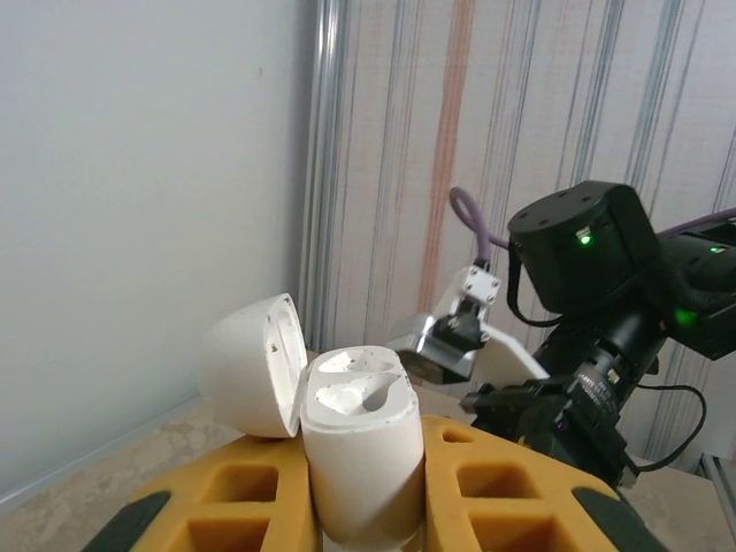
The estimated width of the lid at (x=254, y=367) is 19 mm.
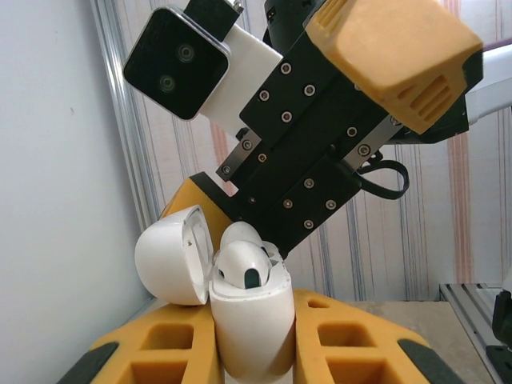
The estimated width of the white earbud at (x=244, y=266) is 13 mm.
